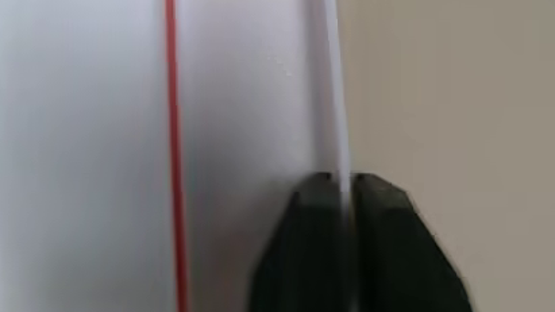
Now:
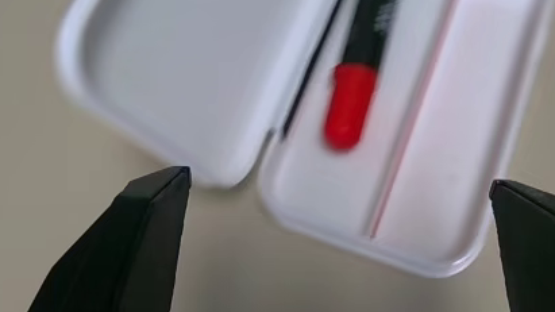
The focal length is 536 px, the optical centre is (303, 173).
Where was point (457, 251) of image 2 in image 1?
out of view
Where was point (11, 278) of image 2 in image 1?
out of view
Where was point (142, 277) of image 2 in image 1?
on the gripper
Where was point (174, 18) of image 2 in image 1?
out of view
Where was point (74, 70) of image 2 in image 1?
out of view
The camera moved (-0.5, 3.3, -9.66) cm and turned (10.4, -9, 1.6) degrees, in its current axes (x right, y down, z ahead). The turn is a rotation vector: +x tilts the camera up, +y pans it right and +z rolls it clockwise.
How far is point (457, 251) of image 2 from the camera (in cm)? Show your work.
In image 1: out of view, so can't triangulate
Estimated depth: about 19.5 cm
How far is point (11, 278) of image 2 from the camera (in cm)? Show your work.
In image 1: out of view, so can't triangulate
Estimated depth: about 21.3 cm
